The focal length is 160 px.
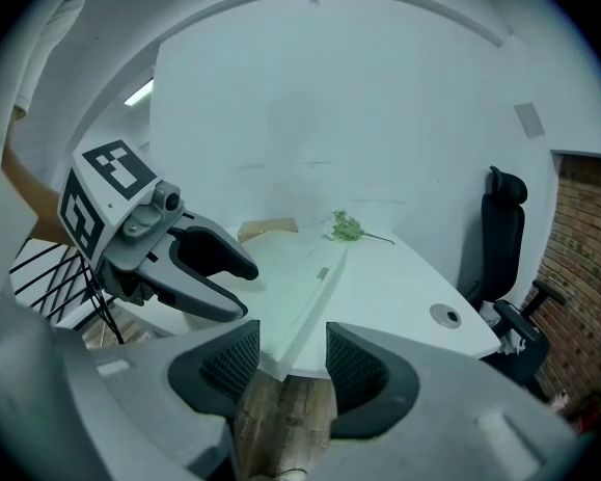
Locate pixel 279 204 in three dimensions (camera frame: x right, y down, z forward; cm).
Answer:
(-9.0, -15.9, 67.2)

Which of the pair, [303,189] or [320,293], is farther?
[303,189]

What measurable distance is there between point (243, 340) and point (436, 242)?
0.932m

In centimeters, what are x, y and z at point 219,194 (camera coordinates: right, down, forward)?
(-38.1, -21.9, 68.0)

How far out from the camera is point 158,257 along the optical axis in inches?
3.80

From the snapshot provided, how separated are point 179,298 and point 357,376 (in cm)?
12.7

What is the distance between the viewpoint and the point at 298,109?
530 millimetres

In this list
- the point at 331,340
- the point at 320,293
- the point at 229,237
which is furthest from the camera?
the point at 320,293

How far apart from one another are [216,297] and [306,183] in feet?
1.979

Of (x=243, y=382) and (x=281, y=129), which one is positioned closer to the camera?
(x=243, y=382)

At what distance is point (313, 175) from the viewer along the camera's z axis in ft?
2.027

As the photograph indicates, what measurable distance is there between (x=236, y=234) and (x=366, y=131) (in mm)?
693

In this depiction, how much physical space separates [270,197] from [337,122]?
1.375ft

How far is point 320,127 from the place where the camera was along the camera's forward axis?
549 mm

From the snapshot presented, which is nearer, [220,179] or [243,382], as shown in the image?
[243,382]

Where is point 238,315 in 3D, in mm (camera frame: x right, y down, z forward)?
(-49, 59, 112)

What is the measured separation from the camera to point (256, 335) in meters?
0.101

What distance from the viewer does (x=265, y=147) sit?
592 millimetres

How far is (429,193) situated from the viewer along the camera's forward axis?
1.924 ft

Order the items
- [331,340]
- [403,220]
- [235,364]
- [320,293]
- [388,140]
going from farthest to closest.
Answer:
[403,220] > [388,140] > [320,293] > [331,340] > [235,364]

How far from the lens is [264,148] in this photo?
0.594m

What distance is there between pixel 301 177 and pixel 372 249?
15.57 inches

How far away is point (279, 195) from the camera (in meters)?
0.659
